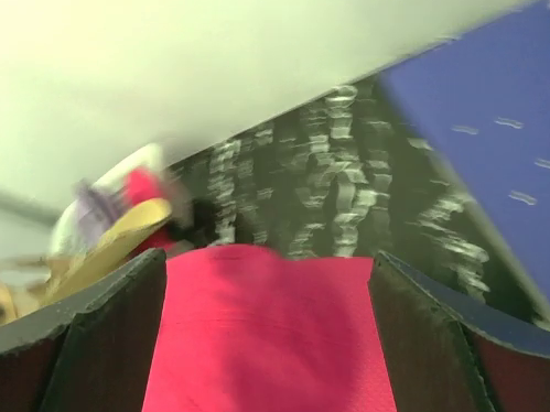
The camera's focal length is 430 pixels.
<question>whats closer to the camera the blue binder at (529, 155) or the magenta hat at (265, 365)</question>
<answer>The magenta hat</answer>
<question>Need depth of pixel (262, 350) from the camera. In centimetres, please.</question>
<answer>25.8 centimetres</answer>
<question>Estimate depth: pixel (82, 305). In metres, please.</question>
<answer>0.094 metres</answer>
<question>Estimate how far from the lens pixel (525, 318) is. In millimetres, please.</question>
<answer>367 millimetres</answer>
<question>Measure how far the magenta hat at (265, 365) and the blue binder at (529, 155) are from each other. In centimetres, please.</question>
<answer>26.9 centimetres</answer>
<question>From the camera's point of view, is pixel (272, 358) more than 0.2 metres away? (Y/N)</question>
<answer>Y</answer>
